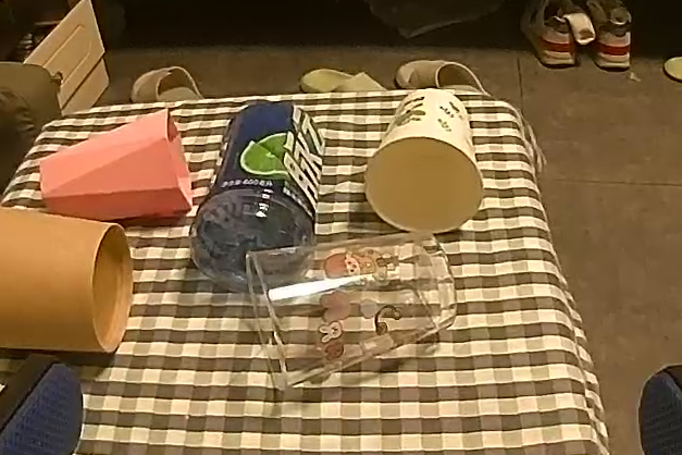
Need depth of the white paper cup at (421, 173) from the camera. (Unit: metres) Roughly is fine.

0.40 metres

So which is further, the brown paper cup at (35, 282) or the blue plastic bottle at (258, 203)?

the blue plastic bottle

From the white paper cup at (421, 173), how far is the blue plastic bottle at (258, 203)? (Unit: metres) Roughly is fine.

0.10 metres

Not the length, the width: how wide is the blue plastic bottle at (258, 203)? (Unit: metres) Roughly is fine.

0.06 metres

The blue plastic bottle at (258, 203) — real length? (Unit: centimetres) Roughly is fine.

12 centimetres

